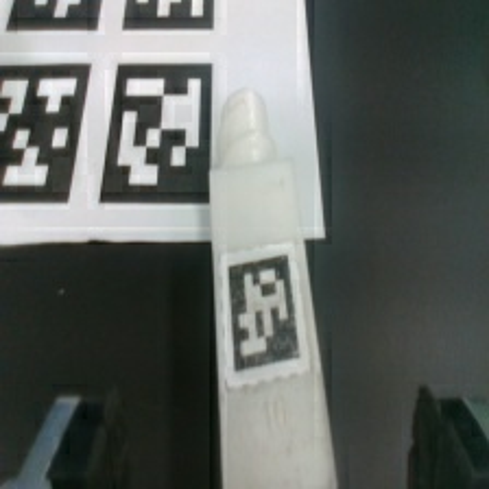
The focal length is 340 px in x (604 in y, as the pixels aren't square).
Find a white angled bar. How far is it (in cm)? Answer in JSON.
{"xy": [276, 433], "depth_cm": 9.5}
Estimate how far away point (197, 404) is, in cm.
12.7
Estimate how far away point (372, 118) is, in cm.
16.8
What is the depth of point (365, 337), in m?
0.14
